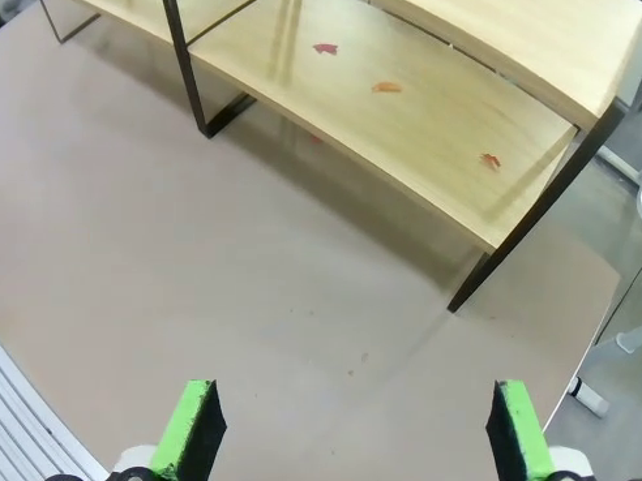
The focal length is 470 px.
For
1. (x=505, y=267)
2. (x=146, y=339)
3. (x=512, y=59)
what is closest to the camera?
(x=512, y=59)

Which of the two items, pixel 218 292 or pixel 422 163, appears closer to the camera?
pixel 422 163

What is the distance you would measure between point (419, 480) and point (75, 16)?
972 millimetres

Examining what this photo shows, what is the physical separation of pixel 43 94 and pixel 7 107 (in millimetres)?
76

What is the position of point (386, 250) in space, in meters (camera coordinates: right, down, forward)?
(0.079, 0.012, 0.564)

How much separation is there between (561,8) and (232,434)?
1.641 feet

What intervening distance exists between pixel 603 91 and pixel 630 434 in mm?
1390

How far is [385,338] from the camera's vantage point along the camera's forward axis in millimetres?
518

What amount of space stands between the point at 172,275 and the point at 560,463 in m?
0.512

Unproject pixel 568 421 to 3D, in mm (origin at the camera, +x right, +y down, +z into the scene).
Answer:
(730, 528, 1183)

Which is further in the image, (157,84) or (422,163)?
(157,84)

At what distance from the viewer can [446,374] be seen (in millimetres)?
499

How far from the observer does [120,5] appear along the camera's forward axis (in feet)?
1.757

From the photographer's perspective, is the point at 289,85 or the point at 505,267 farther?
the point at 505,267

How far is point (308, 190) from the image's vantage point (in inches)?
23.54

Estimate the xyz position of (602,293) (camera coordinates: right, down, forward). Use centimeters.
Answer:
(37.0, 6.6, 54.2)

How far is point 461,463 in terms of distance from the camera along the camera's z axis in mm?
456

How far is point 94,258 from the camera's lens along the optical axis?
553 millimetres

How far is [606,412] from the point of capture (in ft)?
3.767

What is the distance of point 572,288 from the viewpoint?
0.544 metres

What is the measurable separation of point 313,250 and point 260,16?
29.2 centimetres

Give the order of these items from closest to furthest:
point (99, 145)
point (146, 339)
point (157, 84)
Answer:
point (146, 339), point (99, 145), point (157, 84)

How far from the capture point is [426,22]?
0.907 ft
